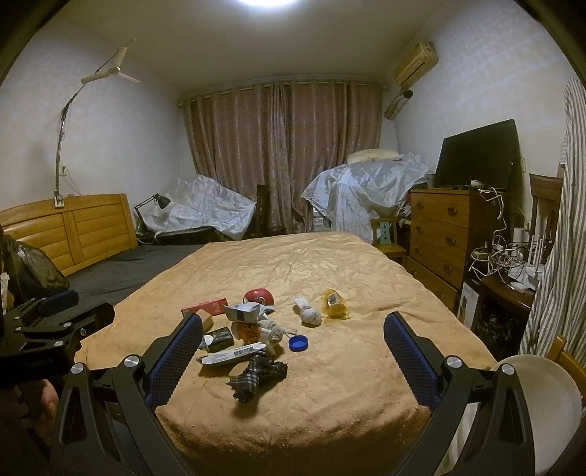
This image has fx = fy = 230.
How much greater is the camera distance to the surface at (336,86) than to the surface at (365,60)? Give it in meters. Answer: 0.51 meters.
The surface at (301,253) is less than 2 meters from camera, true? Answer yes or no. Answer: Yes.
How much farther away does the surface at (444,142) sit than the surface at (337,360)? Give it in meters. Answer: 1.19 meters.
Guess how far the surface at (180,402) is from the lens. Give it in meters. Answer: 0.26 meters.
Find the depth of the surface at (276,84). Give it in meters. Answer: 2.40 meters.
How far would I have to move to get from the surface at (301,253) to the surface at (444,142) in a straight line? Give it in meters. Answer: 1.72 meters.
